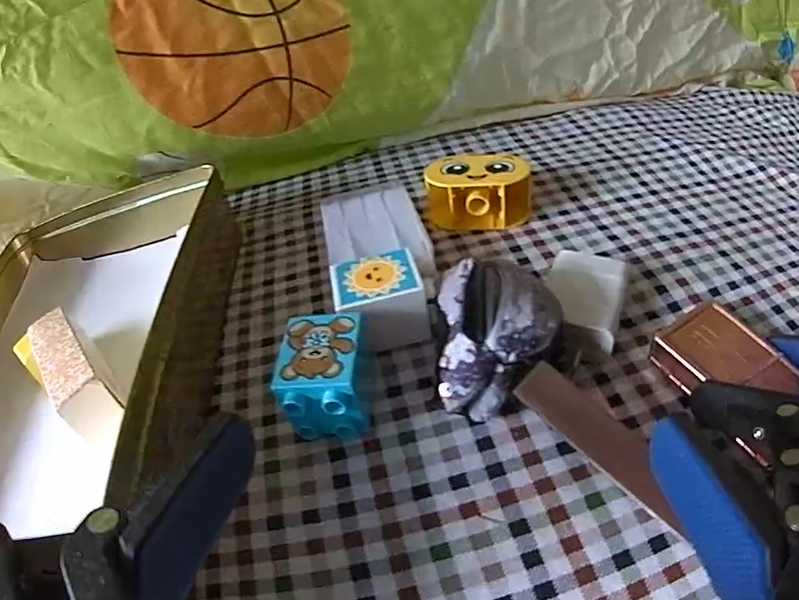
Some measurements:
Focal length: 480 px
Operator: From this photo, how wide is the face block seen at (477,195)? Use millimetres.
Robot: 62 mm
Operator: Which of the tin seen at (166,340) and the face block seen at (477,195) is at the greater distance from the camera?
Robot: the face block
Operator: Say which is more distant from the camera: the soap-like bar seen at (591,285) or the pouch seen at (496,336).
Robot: the soap-like bar
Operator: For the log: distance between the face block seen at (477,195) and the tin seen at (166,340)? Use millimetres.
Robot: 178 mm
